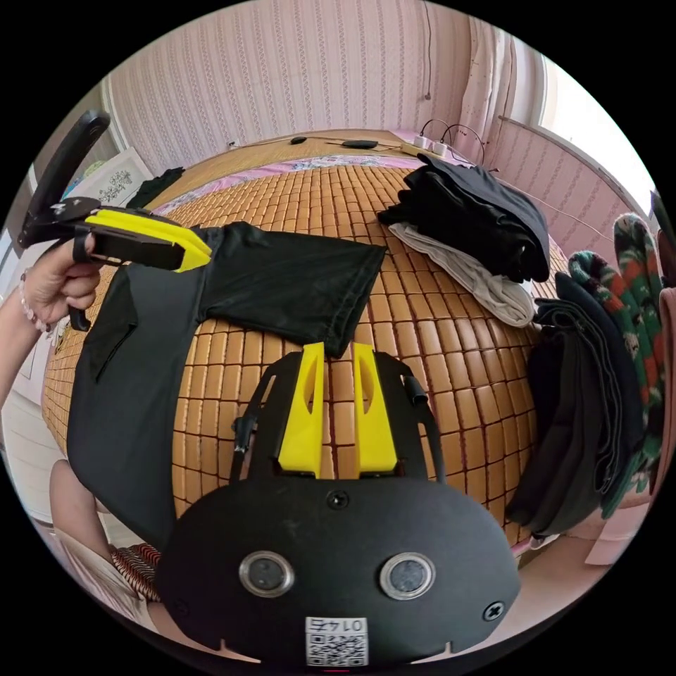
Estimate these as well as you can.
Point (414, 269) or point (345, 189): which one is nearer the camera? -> point (414, 269)
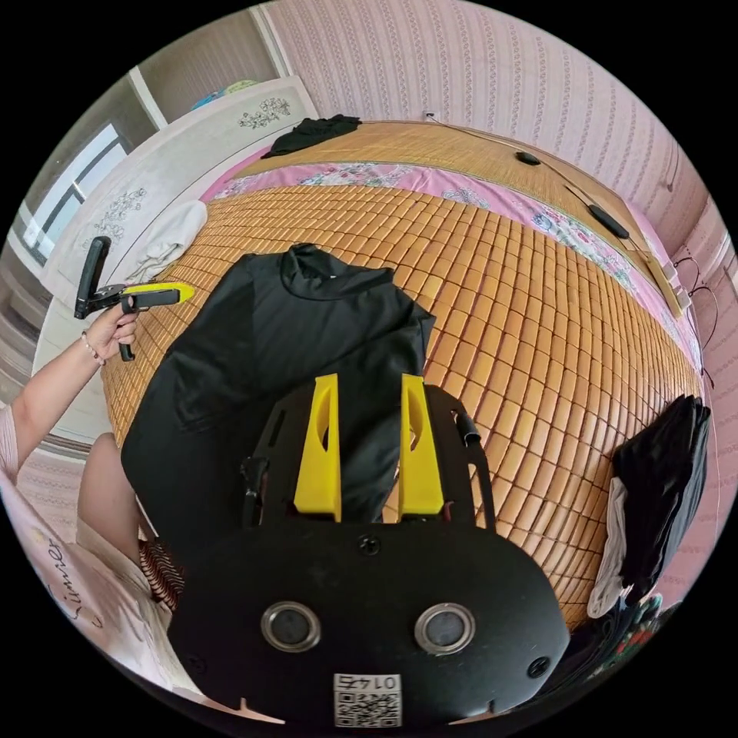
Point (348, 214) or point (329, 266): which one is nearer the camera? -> point (329, 266)
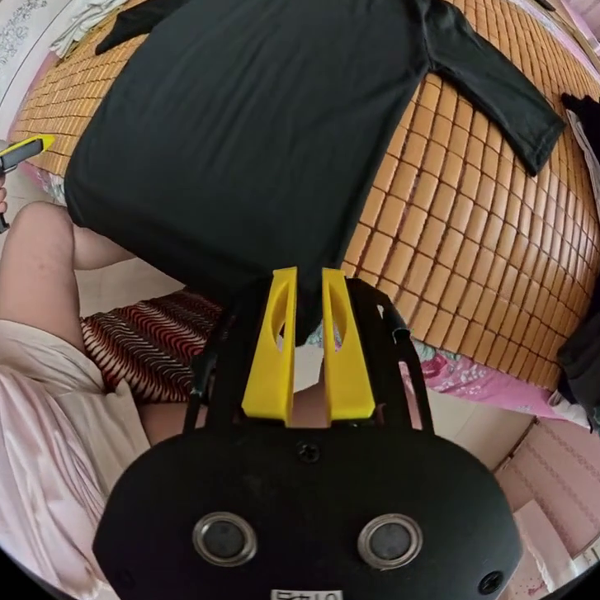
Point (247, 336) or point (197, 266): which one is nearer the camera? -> point (247, 336)
